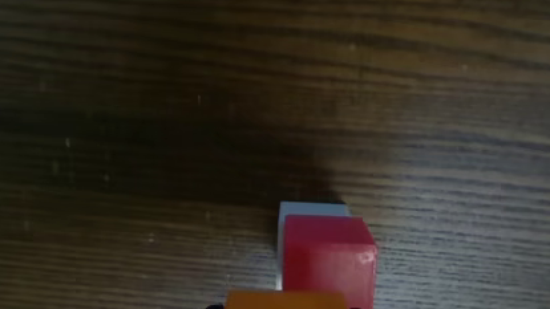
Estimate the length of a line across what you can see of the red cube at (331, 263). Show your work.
Actual size: about 2.6 cm
Opposite edges: (283, 260), (375, 267)
Apparent size = sqrt((375 - 283)^2 + (267 - 260)^2) = 92 px
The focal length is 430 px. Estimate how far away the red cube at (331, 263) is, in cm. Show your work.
Depth = focal length * actual size / apparent size = 430 * 2.6 / 92 = 12.2 cm
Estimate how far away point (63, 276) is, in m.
0.18
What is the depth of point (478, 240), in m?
0.17
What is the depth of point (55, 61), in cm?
16.3
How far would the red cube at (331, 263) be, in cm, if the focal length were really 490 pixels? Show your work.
Depth = focal length * actual size / apparent size = 490 * 2.6 / 92 = 13.8 cm
